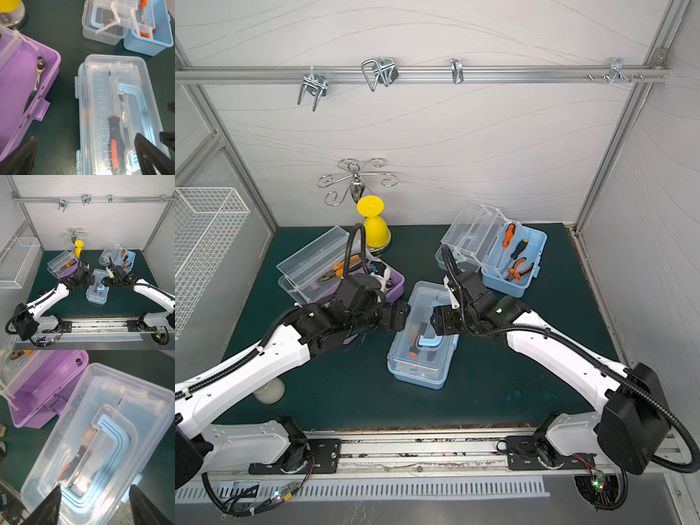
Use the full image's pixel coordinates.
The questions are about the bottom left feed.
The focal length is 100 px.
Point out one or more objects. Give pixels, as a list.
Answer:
- blue latch (138,479)
- blue handle (111,456)

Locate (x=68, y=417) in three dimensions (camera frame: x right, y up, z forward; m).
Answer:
(-0.033, 0.033, 0.173)

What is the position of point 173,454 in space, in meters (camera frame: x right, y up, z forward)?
(0.181, -0.033, 0.198)

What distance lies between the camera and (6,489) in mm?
377

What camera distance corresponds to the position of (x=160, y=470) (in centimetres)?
20.4

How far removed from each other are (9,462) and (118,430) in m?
0.465

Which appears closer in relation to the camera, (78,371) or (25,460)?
(78,371)

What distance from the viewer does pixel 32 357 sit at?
0.279 m

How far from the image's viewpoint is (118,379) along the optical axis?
14.2 cm

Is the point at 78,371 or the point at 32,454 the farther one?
the point at 32,454

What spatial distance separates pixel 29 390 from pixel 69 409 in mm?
316

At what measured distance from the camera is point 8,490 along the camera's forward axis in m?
0.373

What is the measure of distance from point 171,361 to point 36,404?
16.78 inches

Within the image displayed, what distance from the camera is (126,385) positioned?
0.137m

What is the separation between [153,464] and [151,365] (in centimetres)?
22.5

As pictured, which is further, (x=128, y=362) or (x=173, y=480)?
(x=128, y=362)

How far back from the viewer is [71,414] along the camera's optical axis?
0.172 metres

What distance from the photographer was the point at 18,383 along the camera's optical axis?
0.312 metres
